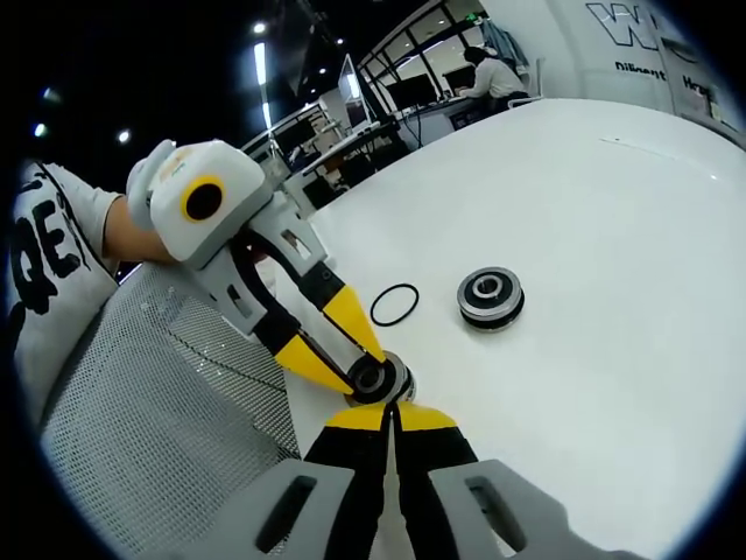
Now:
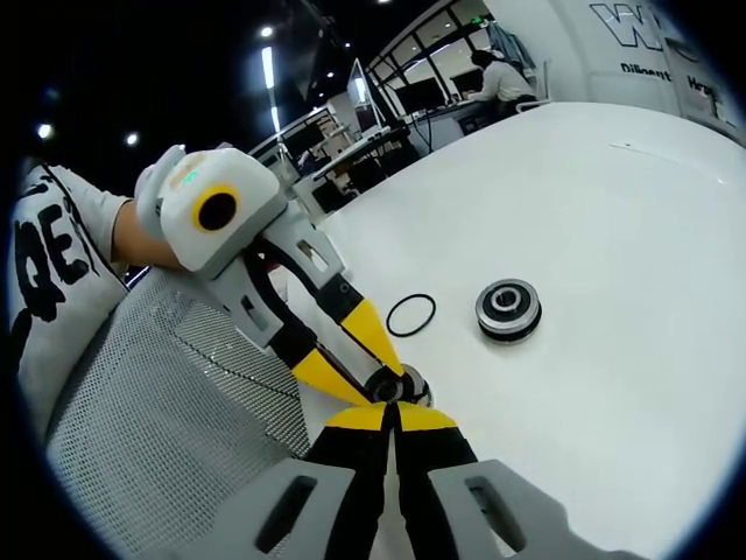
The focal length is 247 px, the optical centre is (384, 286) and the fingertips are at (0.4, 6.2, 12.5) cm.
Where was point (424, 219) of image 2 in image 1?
[411, 212]
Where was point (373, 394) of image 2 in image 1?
[355, 382]
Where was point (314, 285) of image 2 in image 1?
[297, 273]
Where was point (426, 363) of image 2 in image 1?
[408, 351]
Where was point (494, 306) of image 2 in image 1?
[476, 293]
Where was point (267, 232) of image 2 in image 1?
[253, 223]
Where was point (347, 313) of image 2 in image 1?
[329, 299]
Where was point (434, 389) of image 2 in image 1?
[416, 375]
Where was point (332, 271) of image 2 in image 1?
[315, 258]
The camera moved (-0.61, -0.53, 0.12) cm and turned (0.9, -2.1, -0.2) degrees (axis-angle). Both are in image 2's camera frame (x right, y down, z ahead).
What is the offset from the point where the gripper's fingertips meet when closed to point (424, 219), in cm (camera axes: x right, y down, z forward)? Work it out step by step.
In image 1: (411, 212)
Lens distortion: small
With the camera's turn undone = (411, 212) rotated by (-0.9, 2.1, 0.2) degrees = (420, 216)
Parallax in x = 420 - 424 = -4 px, too small to triangulate
Estimated depth ≈ 31.3 cm
Right of the camera ≈ 5.4 cm
Down from the camera ≈ -8.8 cm
From the fingertips = (right, down, depth) - fingertips = (5.4, -8.8, 31.3) - (0.4, 6.2, 12.5) = (5.0, -15.0, 18.8) cm
Would the fingertips close on that exact spot? no
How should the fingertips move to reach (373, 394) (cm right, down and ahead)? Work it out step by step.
In image 1: (355, 382)
Lens distortion: small
With the camera's turn undone = (355, 382) rotated by (-0.9, 2.1, 0.2) degrees = (364, 386)
Parallax in x = 364 - 373 = -9 px, too small to triangulate
Estimated depth ≈ 13.5 cm
Right of the camera ≈ -0.6 cm
Down from the camera ≈ 6.3 cm
From the fingertips = (right, down, depth) - fingertips = (-0.6, 6.3, 13.5) - (0.4, 6.2, 12.5) = (-1.0, 0.1, 1.0) cm
Would the fingertips close on that exact spot? maybe
